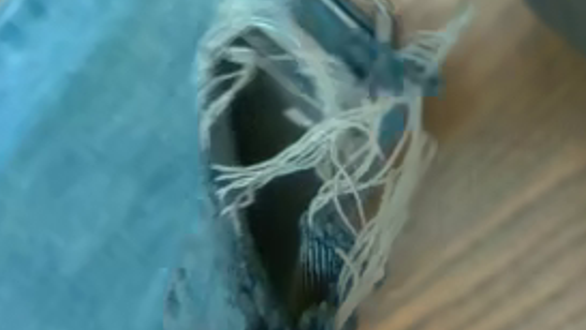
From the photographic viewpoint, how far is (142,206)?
25.6 centimetres

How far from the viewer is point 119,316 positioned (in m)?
0.273

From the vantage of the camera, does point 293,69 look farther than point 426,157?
No

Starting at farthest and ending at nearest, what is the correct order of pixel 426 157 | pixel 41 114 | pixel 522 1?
1. pixel 41 114
2. pixel 426 157
3. pixel 522 1

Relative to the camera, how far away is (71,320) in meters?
0.281

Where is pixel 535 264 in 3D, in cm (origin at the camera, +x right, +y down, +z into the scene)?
(7.7, 3.1, 22.3)

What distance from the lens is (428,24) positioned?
21.1cm

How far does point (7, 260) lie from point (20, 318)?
0.025 meters

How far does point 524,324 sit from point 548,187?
47mm

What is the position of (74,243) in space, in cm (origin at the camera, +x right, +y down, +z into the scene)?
(-8.4, 3.0, 27.0)

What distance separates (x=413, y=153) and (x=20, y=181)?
152 mm

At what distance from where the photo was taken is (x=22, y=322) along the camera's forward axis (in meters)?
0.290

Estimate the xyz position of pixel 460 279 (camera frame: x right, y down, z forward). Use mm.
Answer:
(55, 37, 232)

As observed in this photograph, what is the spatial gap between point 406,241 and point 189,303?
0.085 metres

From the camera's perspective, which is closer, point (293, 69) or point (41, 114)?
point (293, 69)

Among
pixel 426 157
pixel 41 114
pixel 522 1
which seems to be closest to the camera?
pixel 522 1

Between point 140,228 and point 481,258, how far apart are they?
4.76 inches

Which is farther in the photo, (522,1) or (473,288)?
(473,288)

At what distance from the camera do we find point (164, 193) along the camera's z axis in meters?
0.251

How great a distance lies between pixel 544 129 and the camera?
0.689 ft

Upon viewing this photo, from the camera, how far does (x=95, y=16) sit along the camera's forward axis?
240mm

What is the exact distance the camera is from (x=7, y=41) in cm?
25.4

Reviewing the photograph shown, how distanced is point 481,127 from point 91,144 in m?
0.138
